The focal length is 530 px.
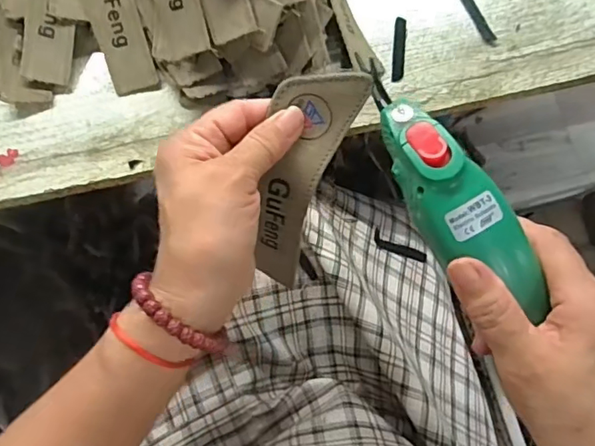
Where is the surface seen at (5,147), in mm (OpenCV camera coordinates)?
(-225, -58, 406)

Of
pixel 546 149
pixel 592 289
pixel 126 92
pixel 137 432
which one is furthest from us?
pixel 546 149

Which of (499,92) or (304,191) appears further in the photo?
(499,92)

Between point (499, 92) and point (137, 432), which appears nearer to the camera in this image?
point (137, 432)

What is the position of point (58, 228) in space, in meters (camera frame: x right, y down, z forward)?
(-0.376, 0.008, 0.829)

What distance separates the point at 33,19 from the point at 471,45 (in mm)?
347

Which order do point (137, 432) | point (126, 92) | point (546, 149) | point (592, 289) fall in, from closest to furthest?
point (592, 289), point (137, 432), point (126, 92), point (546, 149)

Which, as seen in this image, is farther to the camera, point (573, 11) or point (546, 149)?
point (546, 149)

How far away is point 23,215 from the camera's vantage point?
0.825 meters

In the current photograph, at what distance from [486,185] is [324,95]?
0.094 meters

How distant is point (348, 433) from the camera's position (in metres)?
0.357

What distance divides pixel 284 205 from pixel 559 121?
0.889 m

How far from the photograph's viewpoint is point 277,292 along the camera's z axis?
0.412 meters

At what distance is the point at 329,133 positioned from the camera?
28.2 cm

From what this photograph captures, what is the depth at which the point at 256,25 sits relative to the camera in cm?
37.8

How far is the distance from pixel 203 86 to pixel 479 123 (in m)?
0.737

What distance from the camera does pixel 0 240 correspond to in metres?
0.796

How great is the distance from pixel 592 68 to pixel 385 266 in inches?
9.18

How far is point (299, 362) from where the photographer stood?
0.416 meters

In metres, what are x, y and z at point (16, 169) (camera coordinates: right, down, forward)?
(-0.214, -0.040, 0.401)

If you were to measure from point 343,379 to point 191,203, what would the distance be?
0.250 m

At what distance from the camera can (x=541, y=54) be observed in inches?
16.92

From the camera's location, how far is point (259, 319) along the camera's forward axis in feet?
1.324
